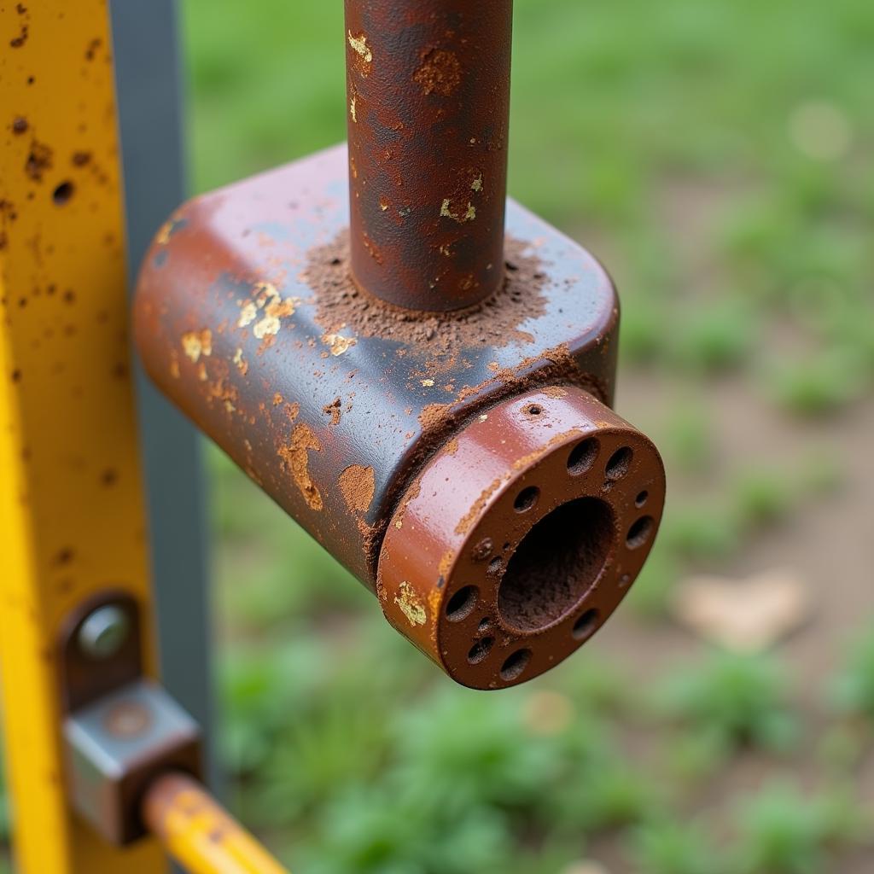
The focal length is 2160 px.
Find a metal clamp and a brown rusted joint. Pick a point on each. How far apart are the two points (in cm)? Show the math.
Metal clamp: pixel (117, 719), depth ≈ 59.7 cm
Brown rusted joint: pixel (521, 535), depth ≈ 43.6 cm
Gap across the image ≈ 12.0 cm
Depth gap = 59.7 − 43.6 = 16.1 cm
Total distance = √(gap across the image² + depth gap²) = √(12.0² + 16.1²) = 20.1 cm
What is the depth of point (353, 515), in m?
0.454
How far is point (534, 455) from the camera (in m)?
0.430
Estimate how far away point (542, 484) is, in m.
0.434
